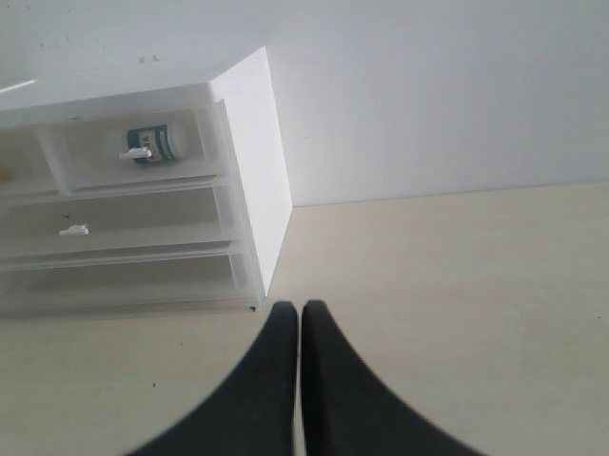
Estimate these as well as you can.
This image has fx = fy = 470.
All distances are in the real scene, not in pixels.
How far is the point at 272,153 from the point at 463,146?
Answer: Straight-line distance, the point at 272,153 to the point at 463,146: 26.0 centimetres.
Where along the depth axis is the point at 36,125, counting from the camera?
Answer: From the lens, the point at 36,125 is about 43.7 centimetres away.
What depth does the camera see the point at 187,244 at?
Answer: The distance between the lens and the point at 187,244 is 48.3 centimetres.
Where along the depth axis is the point at 564,370, counting from the camera?
Answer: The point at 564,370 lies at roughly 35.8 centimetres from the camera.
How far would I have to move to get from the point at 336,34 to the point at 564,370 in a straight line?
Answer: Measured point to point, the point at 336,34 and the point at 564,370 are 44.3 centimetres apart.
From where this photo was taken, how far away is the point at 336,34?
Answer: From where the picture was taken, the point at 336,34 is about 59.2 centimetres away.
depth from camera for the point at 272,153
Answer: The point at 272,153 has a depth from the camera of 59.9 centimetres.
